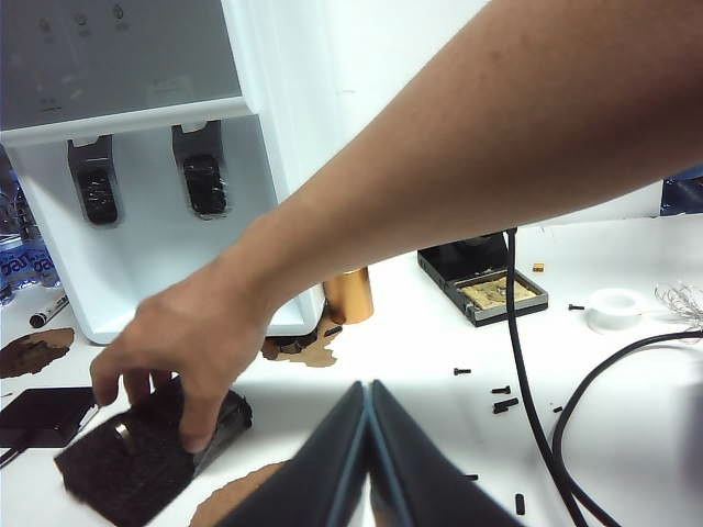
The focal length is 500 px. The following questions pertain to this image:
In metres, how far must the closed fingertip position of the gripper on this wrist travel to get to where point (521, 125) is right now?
0.133

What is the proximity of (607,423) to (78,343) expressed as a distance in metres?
0.501

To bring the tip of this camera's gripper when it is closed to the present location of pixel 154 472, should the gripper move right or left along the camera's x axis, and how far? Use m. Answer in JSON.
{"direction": "left", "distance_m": 0.115}

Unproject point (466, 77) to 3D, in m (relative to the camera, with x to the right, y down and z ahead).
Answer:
(0.040, -0.067, 0.183)

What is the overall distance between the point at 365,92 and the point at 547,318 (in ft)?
1.236

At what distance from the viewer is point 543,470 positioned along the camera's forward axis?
0.974 ft

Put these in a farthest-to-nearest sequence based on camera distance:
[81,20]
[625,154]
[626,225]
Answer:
1. [626,225]
2. [81,20]
3. [625,154]

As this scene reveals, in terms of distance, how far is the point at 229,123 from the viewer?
44.9 centimetres

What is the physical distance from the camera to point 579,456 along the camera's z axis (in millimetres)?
303

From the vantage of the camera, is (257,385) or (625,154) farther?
(257,385)

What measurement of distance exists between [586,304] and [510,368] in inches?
4.86

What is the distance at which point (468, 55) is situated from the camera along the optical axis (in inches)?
7.24

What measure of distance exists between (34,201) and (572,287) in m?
0.517

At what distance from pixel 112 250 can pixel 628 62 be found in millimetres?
520

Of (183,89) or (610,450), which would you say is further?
(183,89)

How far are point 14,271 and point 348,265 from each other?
2.052 feet

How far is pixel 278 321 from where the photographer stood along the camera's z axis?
1.567 feet

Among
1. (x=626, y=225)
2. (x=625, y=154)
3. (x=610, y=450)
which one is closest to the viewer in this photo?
(x=625, y=154)

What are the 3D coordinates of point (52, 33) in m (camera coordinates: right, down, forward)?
(-0.238, -0.178, 0.389)

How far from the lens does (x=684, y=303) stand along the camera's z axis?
0.430 meters

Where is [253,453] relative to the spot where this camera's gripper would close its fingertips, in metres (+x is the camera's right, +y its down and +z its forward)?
(-0.064, 0.096, 0.252)

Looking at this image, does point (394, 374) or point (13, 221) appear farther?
point (13, 221)

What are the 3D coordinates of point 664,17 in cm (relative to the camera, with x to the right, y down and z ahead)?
(9.1, -7.3, 14.9)

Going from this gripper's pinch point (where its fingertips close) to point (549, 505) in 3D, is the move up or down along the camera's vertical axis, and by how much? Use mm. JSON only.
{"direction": "down", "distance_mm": 97}

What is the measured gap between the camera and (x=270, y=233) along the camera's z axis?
25.5 centimetres

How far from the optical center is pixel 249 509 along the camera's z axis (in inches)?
2.54

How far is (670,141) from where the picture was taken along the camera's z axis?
0.166 metres
